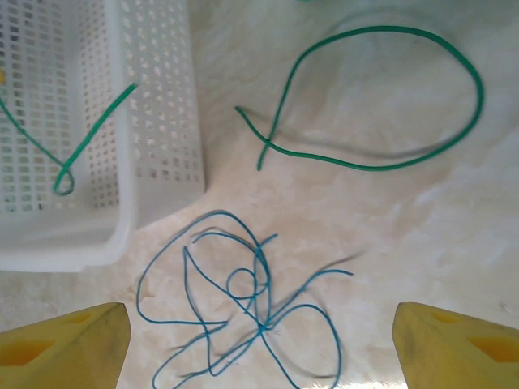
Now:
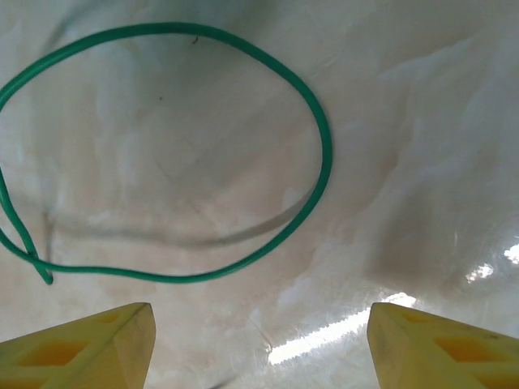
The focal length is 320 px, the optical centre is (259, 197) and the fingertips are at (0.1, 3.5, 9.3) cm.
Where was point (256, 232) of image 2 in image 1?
[415, 152]
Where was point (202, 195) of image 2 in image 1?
[388, 128]
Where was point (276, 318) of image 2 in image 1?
[410, 212]
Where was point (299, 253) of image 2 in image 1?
[441, 169]
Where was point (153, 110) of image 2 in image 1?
[375, 75]
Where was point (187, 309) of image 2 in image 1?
[348, 199]
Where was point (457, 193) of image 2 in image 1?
out of view
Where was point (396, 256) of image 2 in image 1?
[508, 179]
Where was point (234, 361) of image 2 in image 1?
[368, 240]
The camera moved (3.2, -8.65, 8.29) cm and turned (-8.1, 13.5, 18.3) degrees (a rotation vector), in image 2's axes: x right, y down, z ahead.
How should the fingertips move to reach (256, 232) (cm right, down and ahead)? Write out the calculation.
Match in image 1: (415, 152)
Lens distortion: small
With the camera's turn undone = (415, 152) rotated by (8.1, -13.5, -18.3) degrees = (307, 76)
Parallax in y = 76 − 232 = -156 px
Pixels from centre = 76 − 197 = -121 px
Depth = (focal length × move down − pixels from centre × move ahead) / parallax = (320 × (-8.65) − (-121) × 8.29) / (-156) = (-2768 − (-1003.09)) / (-156) = -1764.91 / (-156) = 11.3 cm
Right of the camera = (x − centre x) × depth / focal length = (256 − 259) × 11.3 / 320 = -0.1 cm
Down from the camera = (y − centre y) × depth / focal length = (232 − 197) × 11.3 / 320 = 1.2 cm
Offset = (right, down, depth) − fingertips = (-0.1, 1.2, 11.3) − (0.1, 3.5, 9.3) = (-0.2, -2.3, 2.0) cm
Between the fingers? no
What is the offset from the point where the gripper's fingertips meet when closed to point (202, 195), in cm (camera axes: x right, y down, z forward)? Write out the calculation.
Match in image 1: (388, 128)
Lens distortion: small
With the camera's turn undone = (388, 128) rotated by (8.1, -13.5, -18.3) degrees = (277, 59)
Parallax in y = 59 − 195 = -136 px
Pixels from centre = 59 − 197 = -138 px
Depth = (focal length × move down − pixels from centre × move ahead) / parallax = (320 × (-8.65) − (-138) × 8.29) / (-136) = (-2768 − (-1144.02)) / (-136) = -1623.98 / (-136) = 11.9 cm
Right of the camera = (x − centre x) × depth / focal length = (202 − 259) × 11.9 / 320 = -2.1 cm
Down from the camera = (y − centre y) × depth / focal length = (195 − 197) × 11.9 / 320 = -0.1 cm
Offset = (right, down, depth) − fingertips = (-2.1, -0.1, 11.9) − (0.1, 3.5, 9.3) = (-2.2, -3.6, 2.6) cm
Between the fingers? no
